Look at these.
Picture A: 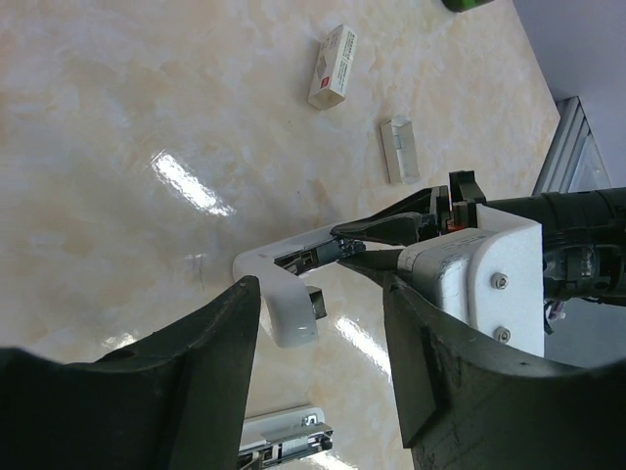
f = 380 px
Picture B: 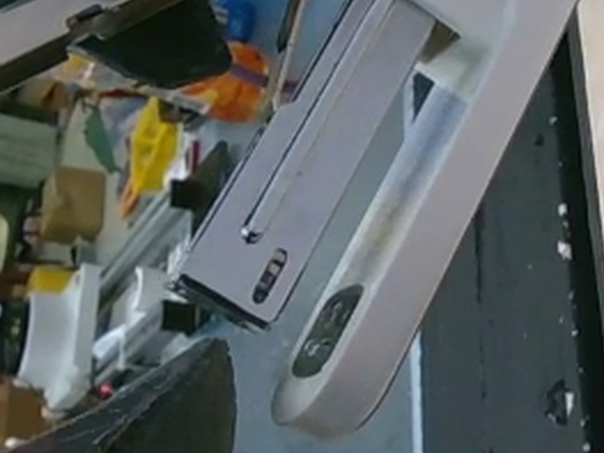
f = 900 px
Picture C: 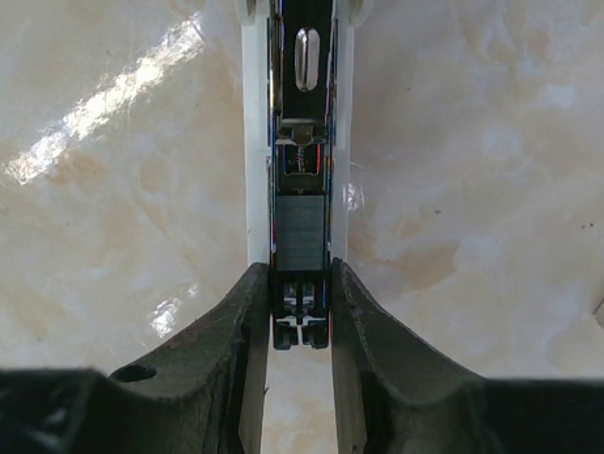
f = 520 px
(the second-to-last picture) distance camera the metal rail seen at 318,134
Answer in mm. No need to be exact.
Its depth is about 136 millimeters.
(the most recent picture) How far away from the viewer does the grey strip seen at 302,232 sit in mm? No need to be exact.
I'd say 133 millimeters.
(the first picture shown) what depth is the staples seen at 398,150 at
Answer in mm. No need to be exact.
Roughly 353 millimeters.
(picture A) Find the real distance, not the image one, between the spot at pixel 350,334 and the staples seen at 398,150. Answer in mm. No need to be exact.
Roughly 171 millimeters in a straight line.
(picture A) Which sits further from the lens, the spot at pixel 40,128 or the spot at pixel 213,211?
The farther one is the spot at pixel 213,211.
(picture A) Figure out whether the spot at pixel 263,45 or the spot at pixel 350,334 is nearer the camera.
The spot at pixel 263,45 is nearer.
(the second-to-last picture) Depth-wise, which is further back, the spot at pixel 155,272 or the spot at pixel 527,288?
That would be the spot at pixel 155,272.
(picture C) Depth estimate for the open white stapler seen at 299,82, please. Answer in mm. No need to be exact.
I'd estimate 111 millimeters.
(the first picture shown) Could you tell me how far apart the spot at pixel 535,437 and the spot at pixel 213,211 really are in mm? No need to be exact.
approx 228 millimeters
